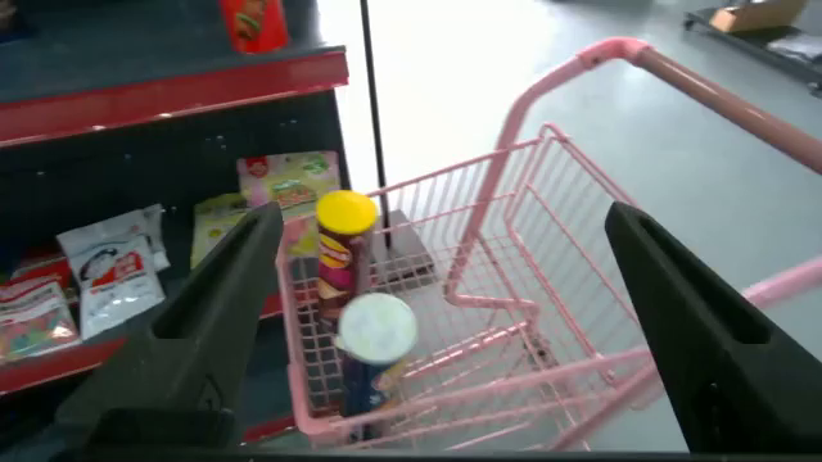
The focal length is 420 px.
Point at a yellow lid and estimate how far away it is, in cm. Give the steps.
Location: (347, 209)
Opposite edges: (317, 212), (376, 212)
Apparent size = 376 - 317 = 59 px
True size ≈ 6.4 cm
Depth = focal length × true size / apparent size = 420 × 6.4 / 59 = 45.6 cm
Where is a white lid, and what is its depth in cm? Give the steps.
Location: (378, 321)
Opposite edges: (339, 328), (416, 328)
Apparent size = 416 - 339 = 77 px
True size ≈ 6.6 cm
Depth = focal length × true size / apparent size = 420 × 6.6 / 77 = 36.0 cm
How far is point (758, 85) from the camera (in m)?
2.235
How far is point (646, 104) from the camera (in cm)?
207.4
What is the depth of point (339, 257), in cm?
46.6
